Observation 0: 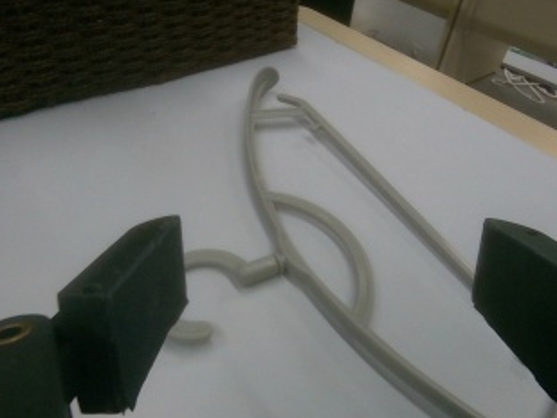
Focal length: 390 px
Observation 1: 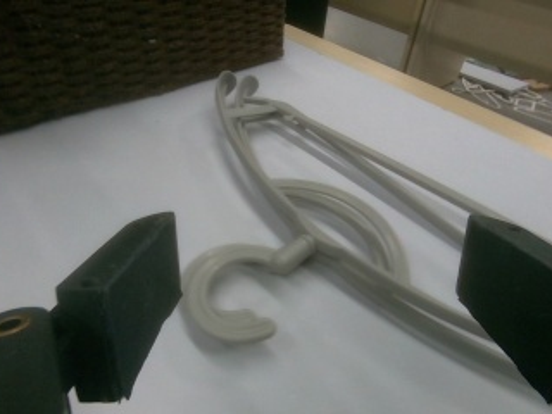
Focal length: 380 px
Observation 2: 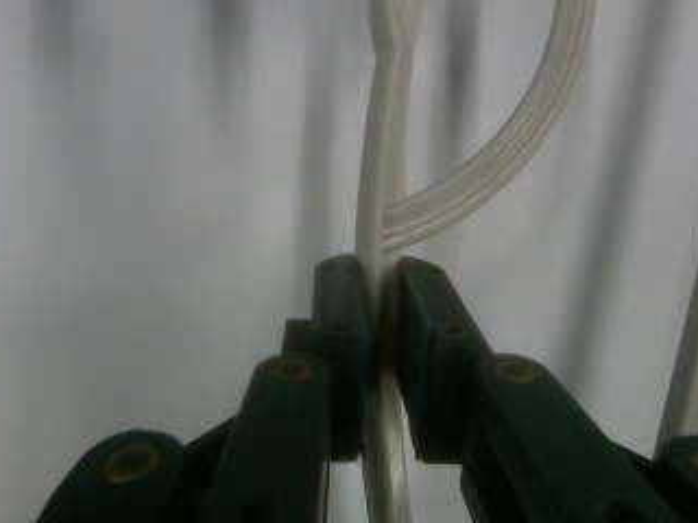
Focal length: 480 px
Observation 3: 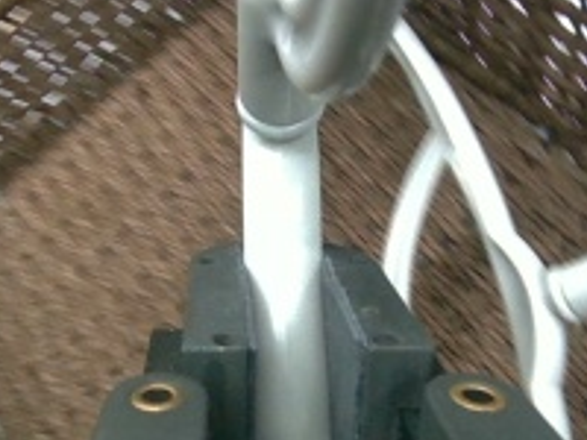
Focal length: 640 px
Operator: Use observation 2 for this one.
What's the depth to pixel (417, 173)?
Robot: It's about 15.1 centimeters away.
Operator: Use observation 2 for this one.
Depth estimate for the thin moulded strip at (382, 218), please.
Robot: Looks like 9.7 centimeters.
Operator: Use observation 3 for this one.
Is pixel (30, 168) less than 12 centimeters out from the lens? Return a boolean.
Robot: False
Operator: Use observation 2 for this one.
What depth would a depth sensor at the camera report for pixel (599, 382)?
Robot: Approximately 15.5 centimeters.
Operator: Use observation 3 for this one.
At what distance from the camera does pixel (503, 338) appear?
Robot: I'd estimate 23.2 centimeters.
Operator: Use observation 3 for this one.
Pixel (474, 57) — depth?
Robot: Pixel (474, 57) sits about 25.1 centimeters away.
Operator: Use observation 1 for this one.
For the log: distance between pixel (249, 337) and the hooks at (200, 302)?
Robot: 3.6 centimeters
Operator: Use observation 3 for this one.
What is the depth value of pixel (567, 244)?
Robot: Estimated at 22.9 centimeters.
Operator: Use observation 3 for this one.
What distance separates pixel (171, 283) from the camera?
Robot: It's roughly 25.8 centimeters from the lens.
